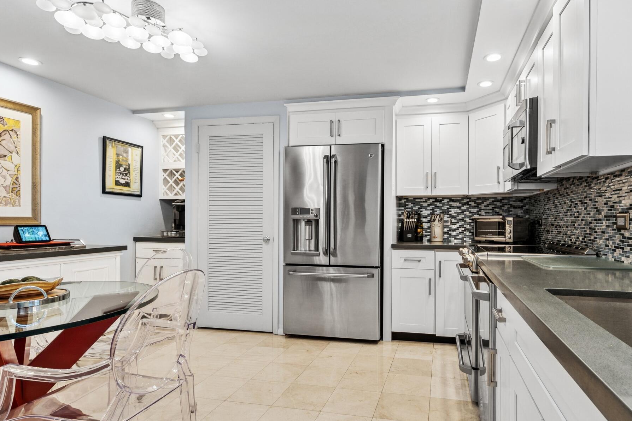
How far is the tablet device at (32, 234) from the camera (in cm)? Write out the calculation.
Opposite edges: (13, 234), (49, 233)
Physical size ~ 26.1 cm
Size in the image = sqrt((49 - 13)**2 + (234 - 233)**2) = 36 px
Focal length ~ 350 px
Distance = focal length * physical size / size in the image = 350 * 26.1 / 36 = 253.8 cm
